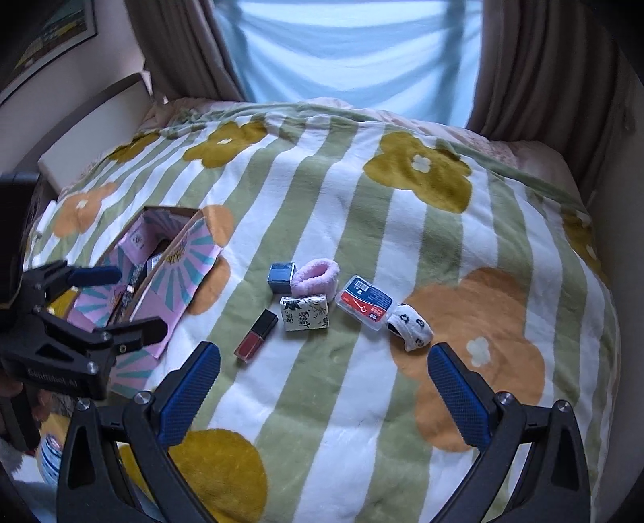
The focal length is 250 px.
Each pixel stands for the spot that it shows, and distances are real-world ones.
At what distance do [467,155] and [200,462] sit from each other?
0.80 m

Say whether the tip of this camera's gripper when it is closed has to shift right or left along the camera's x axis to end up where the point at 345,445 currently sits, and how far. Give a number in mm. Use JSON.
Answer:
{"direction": "right", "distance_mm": 26}

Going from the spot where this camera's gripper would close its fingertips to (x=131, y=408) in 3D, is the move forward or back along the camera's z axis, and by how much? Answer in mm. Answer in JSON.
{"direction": "back", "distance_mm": 72}

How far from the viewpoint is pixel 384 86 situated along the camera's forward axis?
75.7cm

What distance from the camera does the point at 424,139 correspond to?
531mm

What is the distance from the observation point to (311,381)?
0.30 m

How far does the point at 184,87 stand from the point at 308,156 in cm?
96.6

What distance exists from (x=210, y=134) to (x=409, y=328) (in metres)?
0.84

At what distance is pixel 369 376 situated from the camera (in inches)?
11.91

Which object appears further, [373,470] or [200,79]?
[200,79]

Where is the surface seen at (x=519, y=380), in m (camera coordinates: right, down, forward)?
(0.294, 0.158, 0.254)

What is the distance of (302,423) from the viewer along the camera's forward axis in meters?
0.27

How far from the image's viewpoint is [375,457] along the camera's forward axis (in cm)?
22.6

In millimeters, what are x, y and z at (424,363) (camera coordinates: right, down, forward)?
(140, 121, 301)

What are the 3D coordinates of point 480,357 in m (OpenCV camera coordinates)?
(0.227, 0.118, 0.287)

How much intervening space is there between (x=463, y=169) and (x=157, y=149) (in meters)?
1.02

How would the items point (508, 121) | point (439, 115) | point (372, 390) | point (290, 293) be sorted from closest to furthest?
point (372, 390)
point (290, 293)
point (508, 121)
point (439, 115)

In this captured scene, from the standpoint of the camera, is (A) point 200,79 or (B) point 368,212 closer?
(B) point 368,212

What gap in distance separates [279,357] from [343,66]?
1059 mm

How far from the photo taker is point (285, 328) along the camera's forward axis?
342 millimetres

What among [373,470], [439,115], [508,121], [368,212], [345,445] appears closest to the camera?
[373,470]

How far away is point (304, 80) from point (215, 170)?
2.242 ft

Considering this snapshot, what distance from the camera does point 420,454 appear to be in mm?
225

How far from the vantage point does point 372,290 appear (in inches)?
13.78

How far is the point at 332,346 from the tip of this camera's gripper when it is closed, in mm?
212

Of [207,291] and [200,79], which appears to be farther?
[200,79]

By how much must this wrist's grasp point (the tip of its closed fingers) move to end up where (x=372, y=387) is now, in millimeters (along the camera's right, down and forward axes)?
(64, 110, 164)
